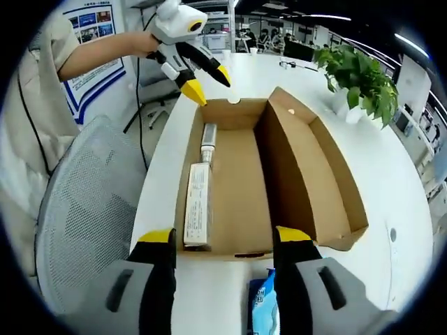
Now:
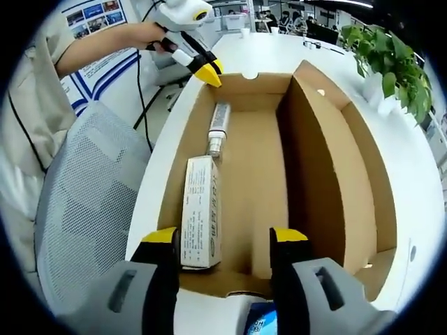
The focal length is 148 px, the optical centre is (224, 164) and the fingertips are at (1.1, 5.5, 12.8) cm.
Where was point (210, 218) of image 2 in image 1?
[207, 208]
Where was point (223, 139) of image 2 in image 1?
[213, 152]
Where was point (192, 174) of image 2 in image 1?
[194, 175]
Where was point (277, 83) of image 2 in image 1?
[255, 106]
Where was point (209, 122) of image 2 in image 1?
[201, 138]
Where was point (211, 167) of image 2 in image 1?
[208, 172]
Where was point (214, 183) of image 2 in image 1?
[209, 183]
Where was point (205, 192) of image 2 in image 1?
[204, 189]
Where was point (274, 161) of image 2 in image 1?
[254, 168]
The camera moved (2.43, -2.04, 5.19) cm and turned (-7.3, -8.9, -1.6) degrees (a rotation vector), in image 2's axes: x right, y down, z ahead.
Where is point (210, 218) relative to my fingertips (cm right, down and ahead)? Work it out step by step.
Match in image 1: (207, 208)
Lens distortion: small
Without the rotation = (207, 208) rotated by (7.3, 8.9, 1.6) degrees = (229, 188)
Shift in y = 188 - 218 = -30 px
Pixels from centre = 188 - 164 = 24 px
Depth = (focal length * move down - pixels from centre * move ahead) / shift = (148 * (-2.04) - 24 * 5.19) / (-30) = (-301.92 - 124.56) / (-30) = -426.48 / (-30) = 14.2 cm
Right of the camera: about -1.4 cm
Down from the camera: about 5.5 cm
From the fingertips = (right, down, depth) - fingertips = (-1.4, 5.5, 14.2) - (1.1, 5.5, 12.8) = (-2.5, 0.0, 1.4) cm
Between the fingers? maybe
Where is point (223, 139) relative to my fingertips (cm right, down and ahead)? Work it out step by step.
Match in image 1: (213, 152)
Lens distortion: too large to triangulate
Estimated depth: about 23.2 cm
Right of the camera = (x - centre x) * depth / focal length = (223 - 224) * 23.2 / 148 = -0.2 cm
Down from the camera = (y - centre y) * depth / focal length = (139 - 164) * 23.2 / 148 = -3.9 cm
From the fingertips = (right, down, depth) - fingertips = (-0.2, -3.9, 23.2) - (1.1, 5.5, 12.8) = (-1.3, -9.4, 10.4) cm
Between the fingers? no
